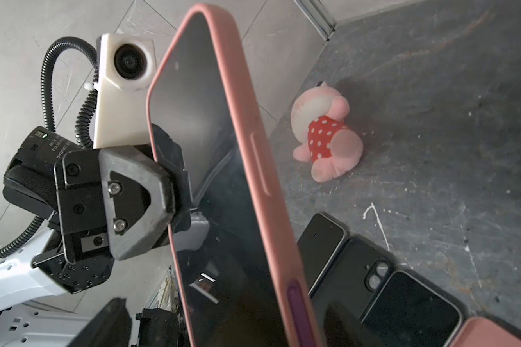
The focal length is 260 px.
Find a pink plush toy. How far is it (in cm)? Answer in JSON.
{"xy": [331, 145], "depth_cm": 40.1}
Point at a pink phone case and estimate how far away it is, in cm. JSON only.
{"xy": [284, 261], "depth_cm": 6.3}
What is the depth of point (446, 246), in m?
0.29
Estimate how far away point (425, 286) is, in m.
0.28
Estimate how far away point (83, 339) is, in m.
0.07
